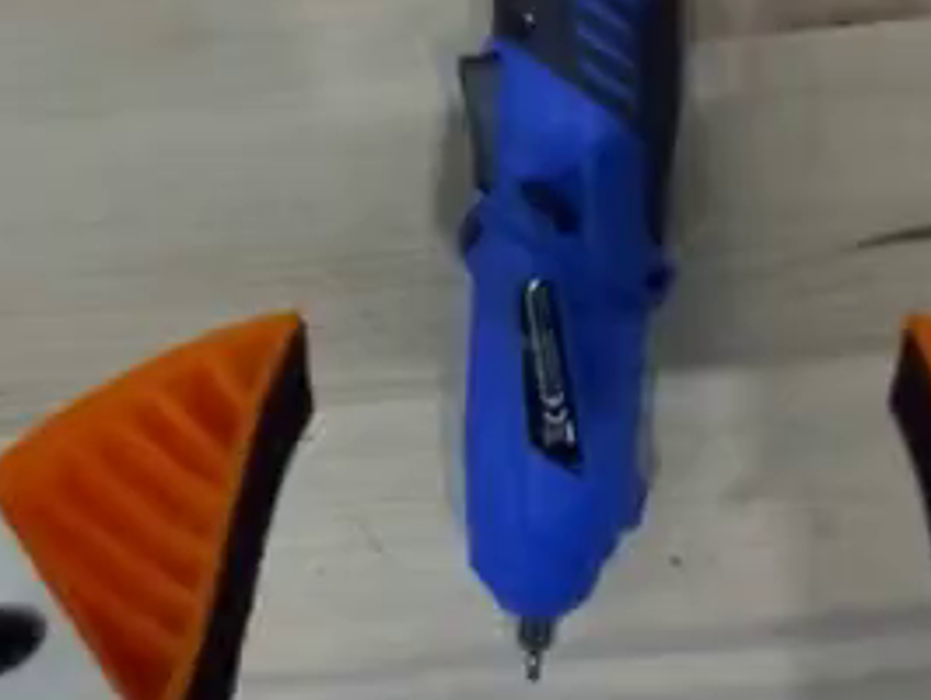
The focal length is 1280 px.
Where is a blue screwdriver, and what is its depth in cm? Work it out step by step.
Position in the image: (568, 82)
Opposite edges: (463, 253), (663, 253)
Size in pixels = 663 - 463 = 200 px
True size: about 5.1 cm
Distance = focal length * true size / size in pixels = 1280 * 5.1 / 200 = 32.6 cm
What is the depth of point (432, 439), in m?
0.373
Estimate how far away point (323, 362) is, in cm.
37.0
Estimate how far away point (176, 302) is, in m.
0.368
